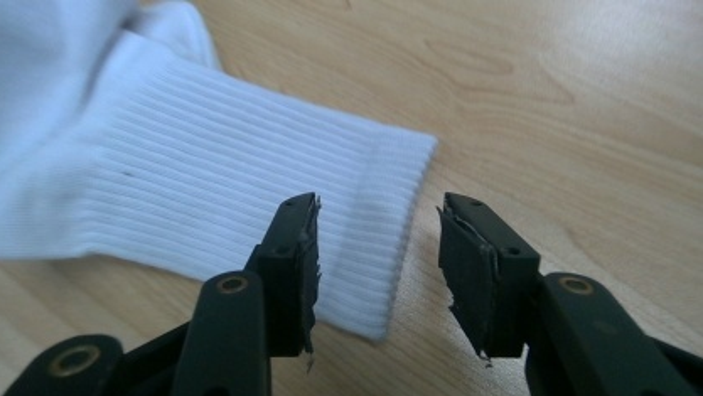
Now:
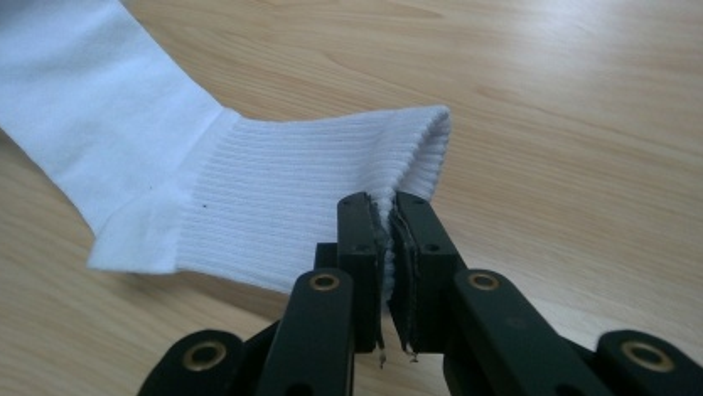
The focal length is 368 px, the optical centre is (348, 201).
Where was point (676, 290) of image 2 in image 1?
out of view
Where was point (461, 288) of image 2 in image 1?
on the gripper
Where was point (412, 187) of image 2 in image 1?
moved
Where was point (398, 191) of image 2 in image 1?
moved
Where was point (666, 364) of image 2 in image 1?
on the gripper
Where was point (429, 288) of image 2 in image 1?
on the gripper
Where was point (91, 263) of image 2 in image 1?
out of view
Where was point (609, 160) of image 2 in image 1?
out of view
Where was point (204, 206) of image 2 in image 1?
moved
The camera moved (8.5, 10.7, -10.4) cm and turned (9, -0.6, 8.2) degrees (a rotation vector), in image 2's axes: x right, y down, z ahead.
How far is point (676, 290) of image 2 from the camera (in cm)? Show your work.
Same point in image 1: out of view, so can't triangulate
Depth by eye ≈ 14.1 cm
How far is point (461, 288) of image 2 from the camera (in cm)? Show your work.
Same point in image 1: it moves with the camera, so can't triangulate
Depth by eye ≈ 6.9 cm
